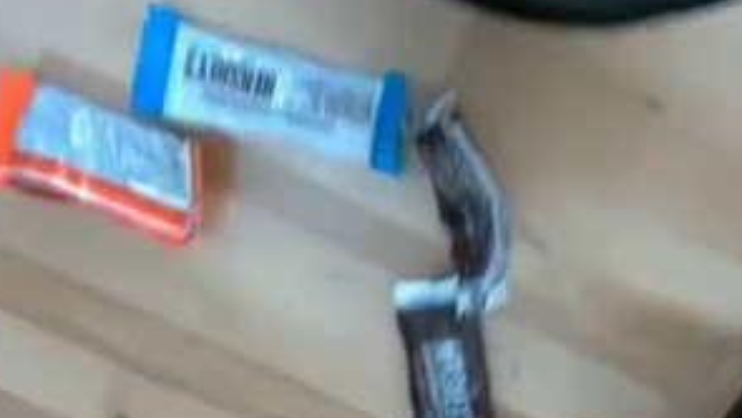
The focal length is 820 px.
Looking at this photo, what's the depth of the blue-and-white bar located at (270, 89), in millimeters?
~266 millimeters

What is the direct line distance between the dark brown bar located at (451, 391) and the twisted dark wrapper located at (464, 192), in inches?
~2.9 inches

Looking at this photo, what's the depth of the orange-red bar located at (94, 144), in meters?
~0.276 meters

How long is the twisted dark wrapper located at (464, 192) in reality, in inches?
~2.8 inches

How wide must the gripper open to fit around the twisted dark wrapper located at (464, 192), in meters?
~0.023 meters

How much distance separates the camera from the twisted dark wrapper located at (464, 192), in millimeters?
~270 millimeters

